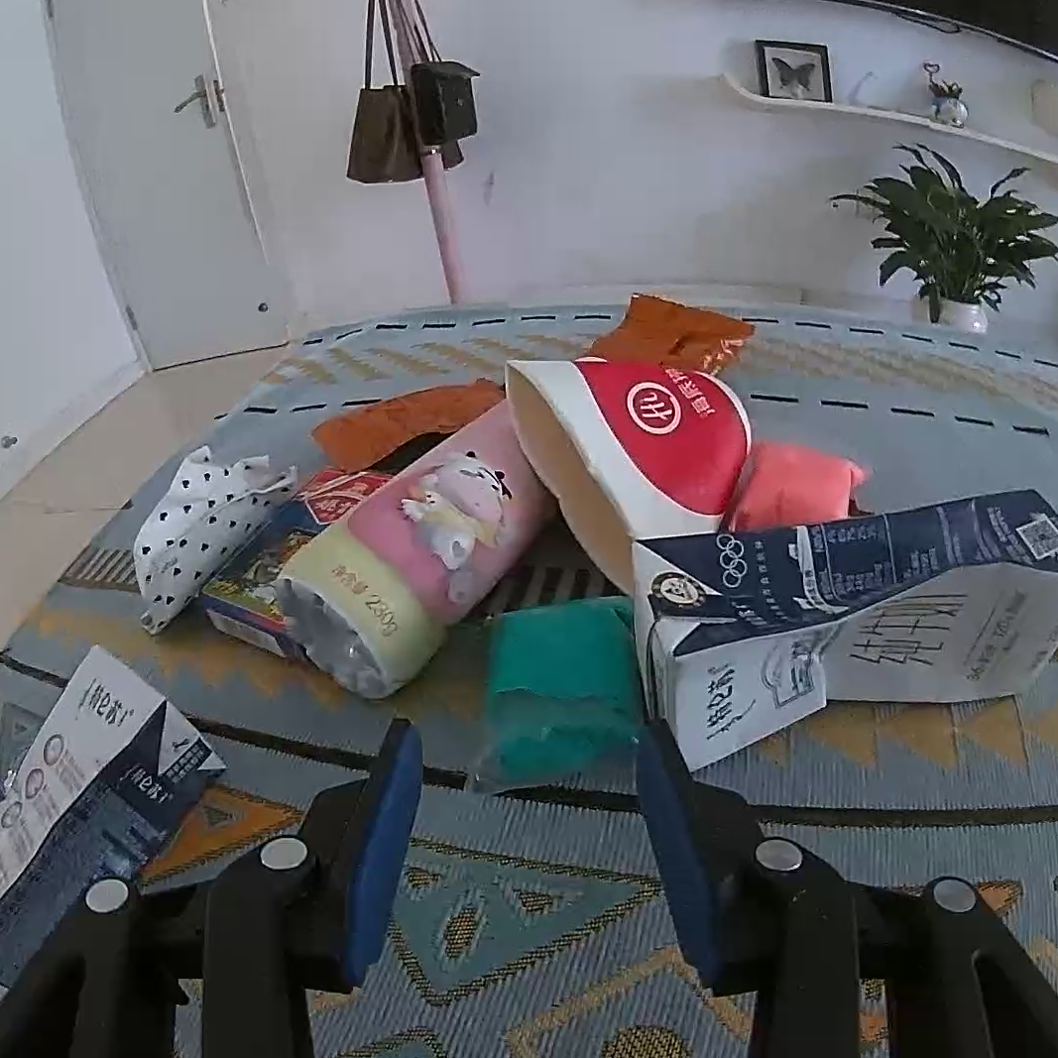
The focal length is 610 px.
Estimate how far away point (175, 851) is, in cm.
15.0
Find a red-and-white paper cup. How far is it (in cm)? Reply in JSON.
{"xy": [636, 444], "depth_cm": 19.4}
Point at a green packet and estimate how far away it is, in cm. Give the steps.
Pixel: (561, 687)
Edges: (540, 605), (560, 783)
Apparent span = √((560 - 540)² + (783 - 605)²) = 179 px
True span ≈ 4.9 cm
Distance from the camera = focal length · true span / apparent span = 610 · 4.9 / 179 = 16.7 cm
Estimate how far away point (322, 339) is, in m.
0.459
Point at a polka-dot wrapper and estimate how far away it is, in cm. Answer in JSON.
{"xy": [199, 524], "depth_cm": 19.8}
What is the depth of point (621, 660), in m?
0.157
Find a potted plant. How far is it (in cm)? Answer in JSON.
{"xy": [958, 236], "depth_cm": 87.8}
